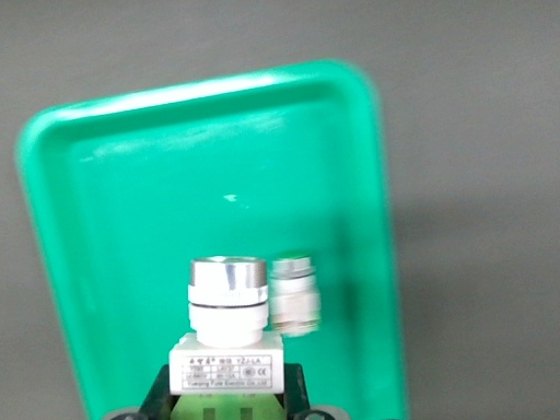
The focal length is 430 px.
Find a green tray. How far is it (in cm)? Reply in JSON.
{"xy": [257, 164], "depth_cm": 33.7}
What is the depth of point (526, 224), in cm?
34.2
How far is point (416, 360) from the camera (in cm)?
37.2
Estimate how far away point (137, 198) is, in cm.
34.6
